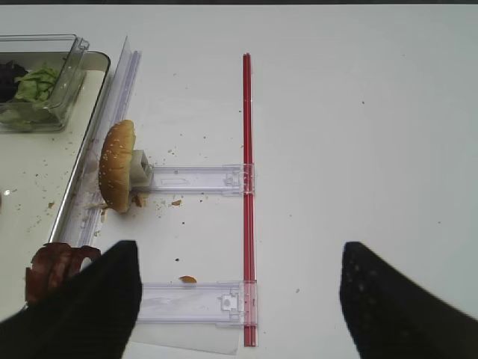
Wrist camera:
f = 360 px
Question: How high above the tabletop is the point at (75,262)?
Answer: 5.7 cm

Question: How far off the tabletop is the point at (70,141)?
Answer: 0.0 cm

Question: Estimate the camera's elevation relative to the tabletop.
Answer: 33.9 cm

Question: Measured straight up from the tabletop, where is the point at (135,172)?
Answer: 3.5 cm

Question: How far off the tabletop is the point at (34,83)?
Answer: 2.4 cm

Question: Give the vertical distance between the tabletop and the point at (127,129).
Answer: 8.0 cm

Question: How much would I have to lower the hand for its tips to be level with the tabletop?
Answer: 22.3 cm

